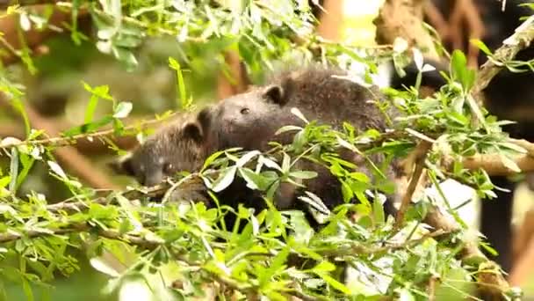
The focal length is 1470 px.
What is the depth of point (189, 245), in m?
1.84
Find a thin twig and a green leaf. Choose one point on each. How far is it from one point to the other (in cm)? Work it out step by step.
Thin twig: pixel (414, 179), depth ≈ 201.9 cm
Green leaf: pixel (88, 127), depth ≈ 198.7 cm
Offset across the image ≈ 44.8 cm
Depth offset = 201.9 - 198.7 = 3.2 cm
Total distance = sqrt(offset across the image^2 + depth offset^2) = sqrt(44.8^2 + 3.2^2) = 44.9 cm
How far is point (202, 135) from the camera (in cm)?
302.0
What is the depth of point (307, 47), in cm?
285.1
